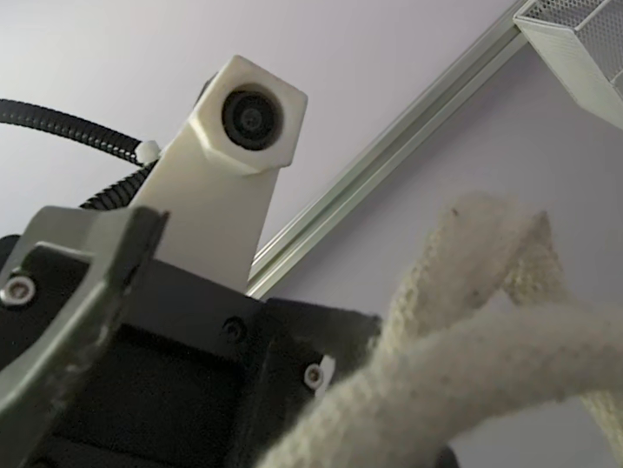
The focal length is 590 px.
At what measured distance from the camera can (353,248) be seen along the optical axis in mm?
588

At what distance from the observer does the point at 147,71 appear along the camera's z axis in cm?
55.7

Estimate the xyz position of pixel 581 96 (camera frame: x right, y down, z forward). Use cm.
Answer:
(22.8, -10.8, 45.7)

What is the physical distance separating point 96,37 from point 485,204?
1.730 feet

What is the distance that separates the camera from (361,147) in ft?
1.814

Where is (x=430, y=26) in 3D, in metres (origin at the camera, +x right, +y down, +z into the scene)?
(0.111, -0.179, 0.510)

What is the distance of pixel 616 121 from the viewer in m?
0.408

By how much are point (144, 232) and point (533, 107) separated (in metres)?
0.496

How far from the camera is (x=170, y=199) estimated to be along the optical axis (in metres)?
0.202

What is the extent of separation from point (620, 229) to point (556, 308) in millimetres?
543

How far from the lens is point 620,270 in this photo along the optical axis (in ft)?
1.881

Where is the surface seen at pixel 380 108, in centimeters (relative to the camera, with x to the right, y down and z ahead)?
(6.7, -11.2, 54.0)

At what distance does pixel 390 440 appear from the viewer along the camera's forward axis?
0.076m

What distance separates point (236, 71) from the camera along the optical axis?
20.1 centimetres

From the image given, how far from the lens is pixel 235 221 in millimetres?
209

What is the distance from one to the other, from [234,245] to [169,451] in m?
0.065
